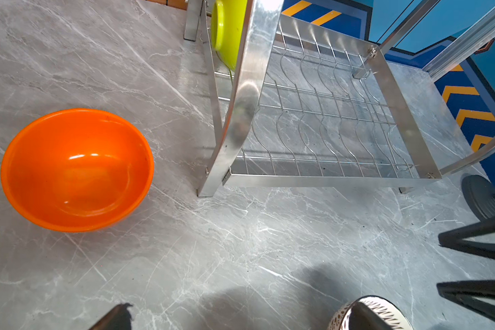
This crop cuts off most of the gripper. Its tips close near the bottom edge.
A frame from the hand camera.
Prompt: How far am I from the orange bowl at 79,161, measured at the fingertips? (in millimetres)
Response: It measures 218mm.

